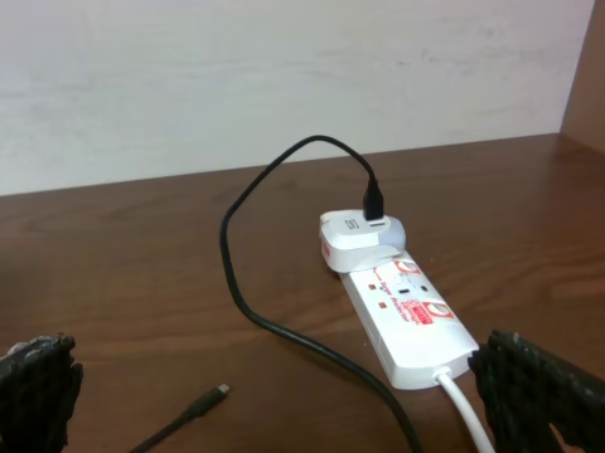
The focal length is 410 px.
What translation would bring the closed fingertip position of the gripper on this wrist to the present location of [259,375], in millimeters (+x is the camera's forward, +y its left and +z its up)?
(197, 23, -73)

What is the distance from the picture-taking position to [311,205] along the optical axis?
50.7 cm

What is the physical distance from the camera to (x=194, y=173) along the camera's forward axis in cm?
59.8

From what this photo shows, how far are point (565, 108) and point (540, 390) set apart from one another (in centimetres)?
74.5

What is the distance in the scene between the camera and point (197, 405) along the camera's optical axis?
26.7 centimetres

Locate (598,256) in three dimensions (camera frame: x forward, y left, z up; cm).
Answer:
(40.6, -27.6, -2.8)

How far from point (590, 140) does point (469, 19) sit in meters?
0.261

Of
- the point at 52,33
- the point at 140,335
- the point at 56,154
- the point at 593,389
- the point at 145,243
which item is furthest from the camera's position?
the point at 56,154

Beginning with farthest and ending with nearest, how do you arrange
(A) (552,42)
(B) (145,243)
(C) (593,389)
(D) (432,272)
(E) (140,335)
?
1. (A) (552,42)
2. (B) (145,243)
3. (D) (432,272)
4. (E) (140,335)
5. (C) (593,389)

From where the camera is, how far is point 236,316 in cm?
34.2

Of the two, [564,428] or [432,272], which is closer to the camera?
[564,428]

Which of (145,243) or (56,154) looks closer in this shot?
(145,243)

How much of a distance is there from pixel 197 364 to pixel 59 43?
1.445 feet

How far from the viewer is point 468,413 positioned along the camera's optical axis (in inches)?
10.07

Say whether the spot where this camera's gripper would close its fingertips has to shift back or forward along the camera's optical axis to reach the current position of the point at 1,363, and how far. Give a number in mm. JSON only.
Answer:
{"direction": "back", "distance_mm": 22}

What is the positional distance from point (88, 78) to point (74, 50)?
3.5cm

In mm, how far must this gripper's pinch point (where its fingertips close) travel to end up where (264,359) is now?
220

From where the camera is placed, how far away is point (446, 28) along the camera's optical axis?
1.894ft

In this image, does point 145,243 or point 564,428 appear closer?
point 564,428

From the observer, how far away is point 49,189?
1.863 ft

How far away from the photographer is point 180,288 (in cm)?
37.5

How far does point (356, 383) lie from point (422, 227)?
0.736 ft

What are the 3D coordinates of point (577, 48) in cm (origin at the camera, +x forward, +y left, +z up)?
(63.5, -40.5, 26.4)

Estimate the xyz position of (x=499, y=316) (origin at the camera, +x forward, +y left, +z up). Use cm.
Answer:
(33.9, -15.6, -7.2)

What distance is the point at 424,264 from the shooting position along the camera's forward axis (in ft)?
1.311

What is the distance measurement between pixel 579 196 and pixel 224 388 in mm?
466

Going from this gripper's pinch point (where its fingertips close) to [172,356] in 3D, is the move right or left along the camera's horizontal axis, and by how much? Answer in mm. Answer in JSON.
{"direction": "left", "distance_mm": 92}
